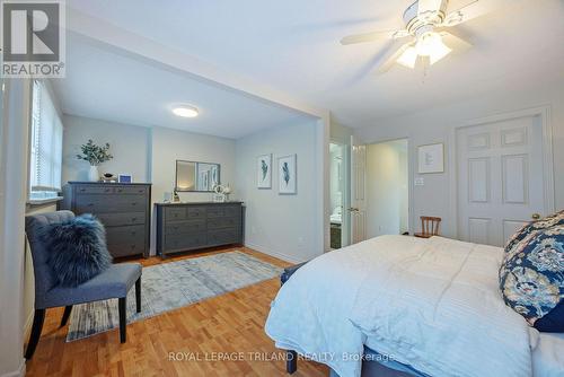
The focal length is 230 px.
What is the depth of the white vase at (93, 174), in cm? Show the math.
Edges: (93, 165), (93, 181)
Actual size: about 25.9 cm
Size in the image = 181 - 165 = 16 px
Distance = focal length * actual size / size in the image = 230 * 25.9 / 16 = 372.3 cm
